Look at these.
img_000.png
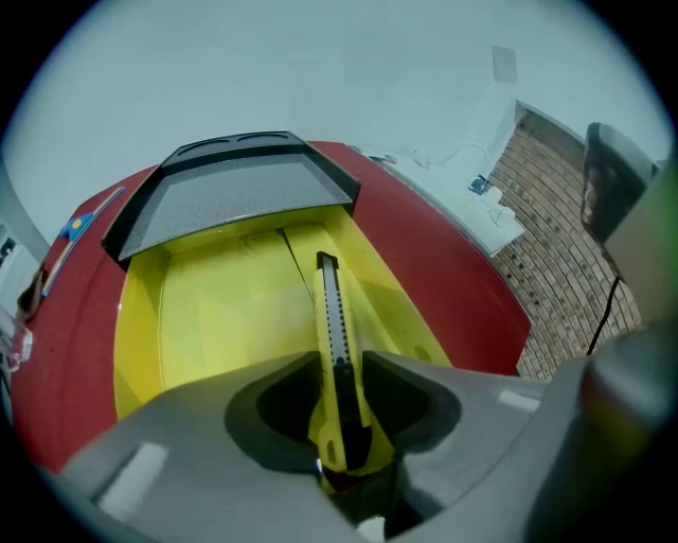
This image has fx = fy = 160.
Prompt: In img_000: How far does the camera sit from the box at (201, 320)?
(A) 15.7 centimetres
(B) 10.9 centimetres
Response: (B) 10.9 centimetres

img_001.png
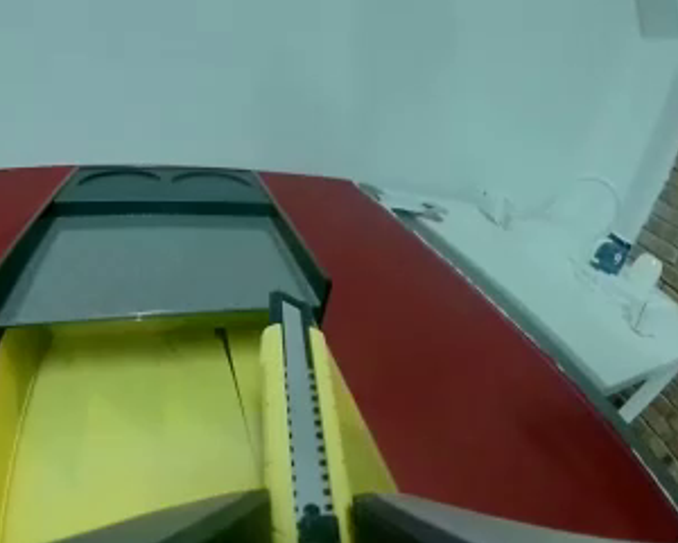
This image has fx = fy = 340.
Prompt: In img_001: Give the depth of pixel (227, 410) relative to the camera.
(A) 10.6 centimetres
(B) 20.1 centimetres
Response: (B) 20.1 centimetres

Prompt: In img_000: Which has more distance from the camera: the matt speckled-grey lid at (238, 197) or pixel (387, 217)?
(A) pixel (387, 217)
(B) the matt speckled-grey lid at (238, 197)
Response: (A) pixel (387, 217)

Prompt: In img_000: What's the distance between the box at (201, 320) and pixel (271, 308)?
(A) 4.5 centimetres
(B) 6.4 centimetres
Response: (B) 6.4 centimetres

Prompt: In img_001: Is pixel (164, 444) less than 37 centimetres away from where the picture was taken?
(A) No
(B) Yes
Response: (B) Yes

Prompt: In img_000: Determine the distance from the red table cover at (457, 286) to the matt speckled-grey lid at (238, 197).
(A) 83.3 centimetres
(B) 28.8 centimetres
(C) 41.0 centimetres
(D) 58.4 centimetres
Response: (B) 28.8 centimetres

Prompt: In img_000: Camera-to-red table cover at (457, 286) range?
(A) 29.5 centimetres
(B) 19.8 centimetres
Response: (B) 19.8 centimetres

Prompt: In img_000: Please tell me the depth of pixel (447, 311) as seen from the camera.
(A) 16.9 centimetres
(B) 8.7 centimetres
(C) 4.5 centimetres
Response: (A) 16.9 centimetres

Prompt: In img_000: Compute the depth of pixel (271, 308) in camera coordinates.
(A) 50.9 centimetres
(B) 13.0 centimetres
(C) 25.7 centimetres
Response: (B) 13.0 centimetres

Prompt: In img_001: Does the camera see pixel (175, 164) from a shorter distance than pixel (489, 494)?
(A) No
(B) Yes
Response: (A) No

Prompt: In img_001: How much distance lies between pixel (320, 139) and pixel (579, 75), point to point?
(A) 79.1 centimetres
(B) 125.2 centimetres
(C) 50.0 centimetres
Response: (A) 79.1 centimetres

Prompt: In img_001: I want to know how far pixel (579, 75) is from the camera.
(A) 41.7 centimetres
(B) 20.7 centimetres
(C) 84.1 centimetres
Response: (C) 84.1 centimetres

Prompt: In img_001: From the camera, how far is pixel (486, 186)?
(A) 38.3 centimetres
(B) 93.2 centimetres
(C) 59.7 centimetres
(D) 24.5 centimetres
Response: (B) 93.2 centimetres

